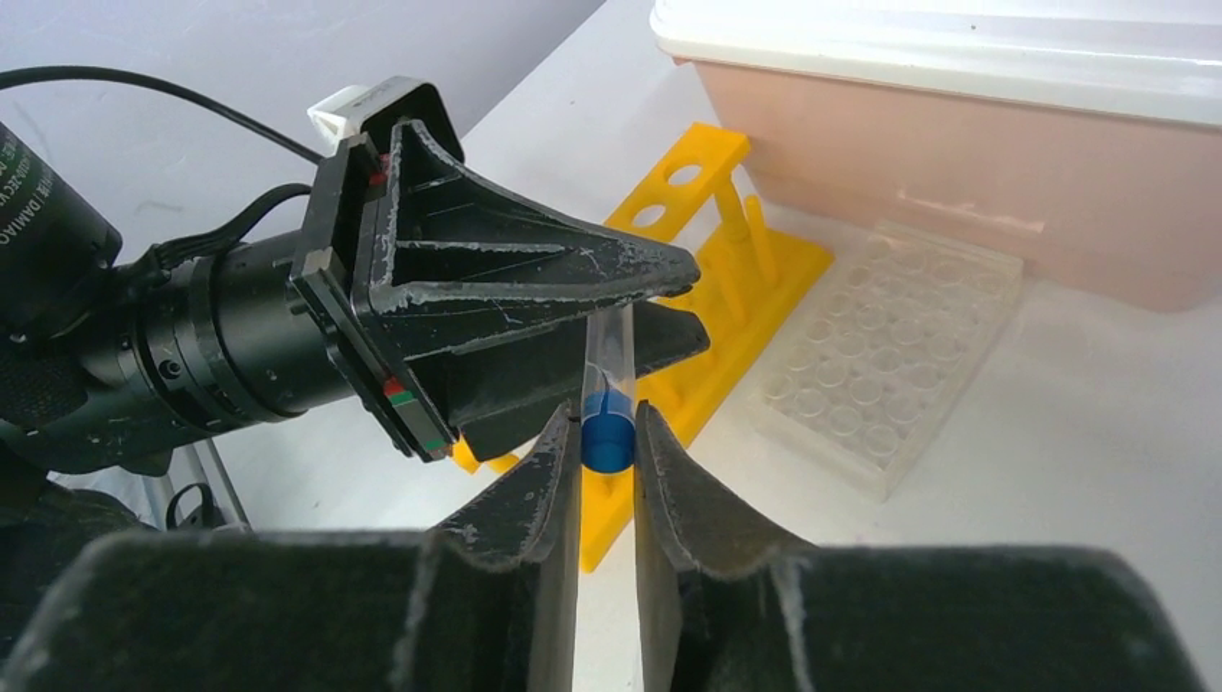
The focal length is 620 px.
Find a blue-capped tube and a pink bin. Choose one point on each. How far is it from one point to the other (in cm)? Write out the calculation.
Blue-capped tube: at (608, 385), depth ≈ 14.5 cm
Pink bin: at (1003, 123), depth ≈ 24.4 cm
Offset in the image plane ≈ 18.4 cm
Depth offset = 24.4 - 14.5 = 9.9 cm
Distance = sqrt(offset in the image plane^2 + depth offset^2) = sqrt(18.4^2 + 9.9^2) = 20.9 cm
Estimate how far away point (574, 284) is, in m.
0.16
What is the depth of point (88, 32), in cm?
47.2
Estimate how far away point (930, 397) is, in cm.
31.0
